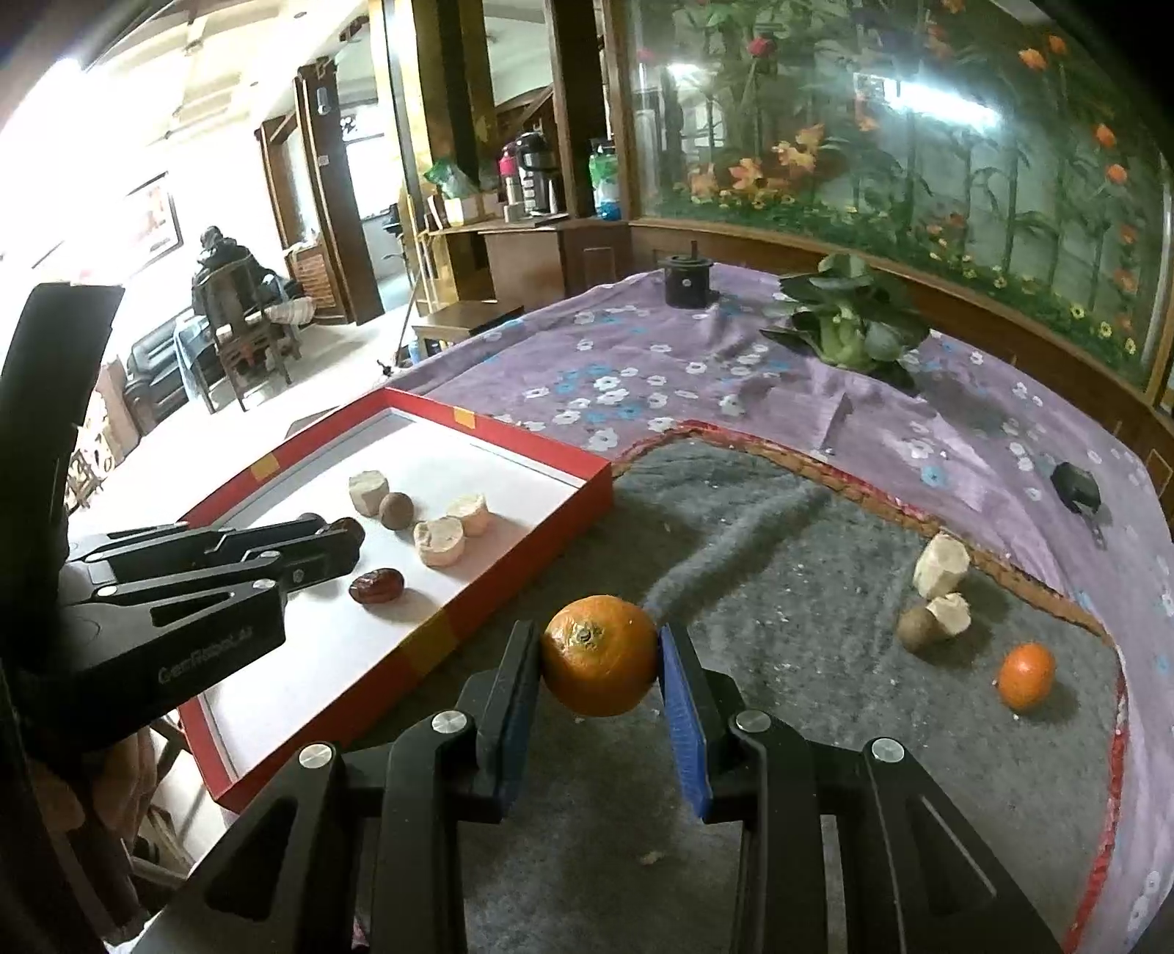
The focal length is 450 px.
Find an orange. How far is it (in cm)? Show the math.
Position in the image: (601, 641)
Edge pixels: (599, 595), (599, 715)
Size in pixels = 715 − 595 = 120 px
Physical size ≈ 3.2 cm
Depth = focal length × physical size / size in pixels = 450 × 3.2 / 120 = 12.0 cm
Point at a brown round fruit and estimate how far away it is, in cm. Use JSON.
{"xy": [397, 511], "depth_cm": 24.8}
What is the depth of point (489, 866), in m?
0.135
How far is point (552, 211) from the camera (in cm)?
150.2
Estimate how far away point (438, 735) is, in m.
0.074
